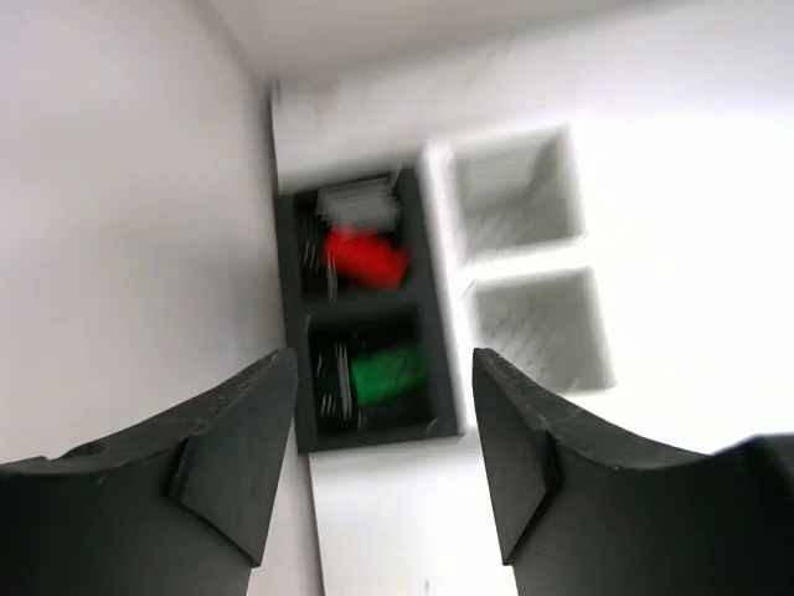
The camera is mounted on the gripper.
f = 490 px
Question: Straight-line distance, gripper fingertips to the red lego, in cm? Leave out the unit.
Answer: 22

